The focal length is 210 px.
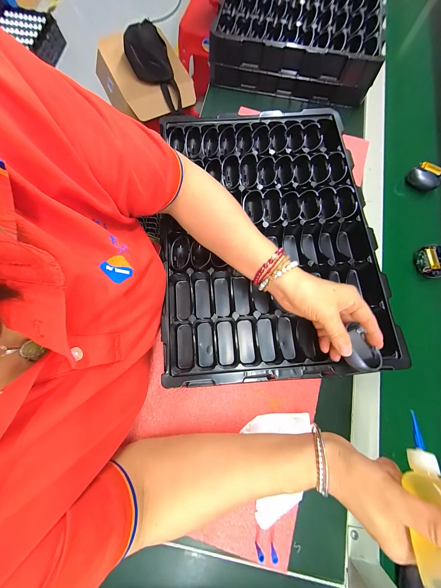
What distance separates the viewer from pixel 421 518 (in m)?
0.151

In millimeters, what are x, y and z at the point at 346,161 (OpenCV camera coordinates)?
(216, -229, 361)

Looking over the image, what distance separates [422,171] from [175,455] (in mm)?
607

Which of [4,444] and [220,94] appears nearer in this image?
[4,444]

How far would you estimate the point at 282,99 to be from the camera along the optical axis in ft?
1.515

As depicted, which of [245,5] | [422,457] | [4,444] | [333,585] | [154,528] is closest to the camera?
[4,444]

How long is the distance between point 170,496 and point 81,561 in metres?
0.078

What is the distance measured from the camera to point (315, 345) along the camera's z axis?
1.022 feet

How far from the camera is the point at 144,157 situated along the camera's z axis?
210mm

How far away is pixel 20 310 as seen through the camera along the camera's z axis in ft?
0.417

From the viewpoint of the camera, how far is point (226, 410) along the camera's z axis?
0.985ft

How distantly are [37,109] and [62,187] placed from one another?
4.2cm

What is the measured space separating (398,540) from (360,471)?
0.047 metres

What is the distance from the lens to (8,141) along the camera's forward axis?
0.389 ft

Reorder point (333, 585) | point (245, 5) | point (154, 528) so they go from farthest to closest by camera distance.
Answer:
point (245, 5) > point (333, 585) > point (154, 528)

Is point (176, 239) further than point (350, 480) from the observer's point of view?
Yes

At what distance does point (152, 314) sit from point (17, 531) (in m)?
0.181

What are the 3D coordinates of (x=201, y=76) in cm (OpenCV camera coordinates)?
(-9.5, -108.3, 104.8)

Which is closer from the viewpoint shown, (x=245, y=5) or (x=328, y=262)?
(x=328, y=262)

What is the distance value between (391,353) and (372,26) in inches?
25.05

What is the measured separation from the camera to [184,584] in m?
0.259

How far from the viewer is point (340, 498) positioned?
195mm

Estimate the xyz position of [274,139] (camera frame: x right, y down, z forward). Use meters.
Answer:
(0.104, -0.296, 0.404)
